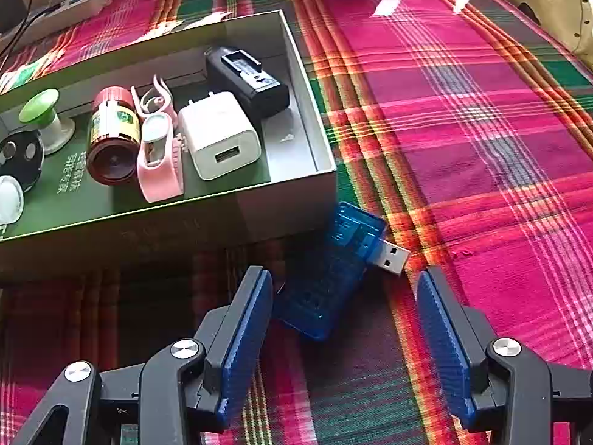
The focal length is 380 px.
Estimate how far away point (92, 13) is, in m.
0.35
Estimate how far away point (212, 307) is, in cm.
13.7
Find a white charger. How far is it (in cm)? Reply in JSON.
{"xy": [220, 134], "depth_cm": 16.8}
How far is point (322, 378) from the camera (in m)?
0.12
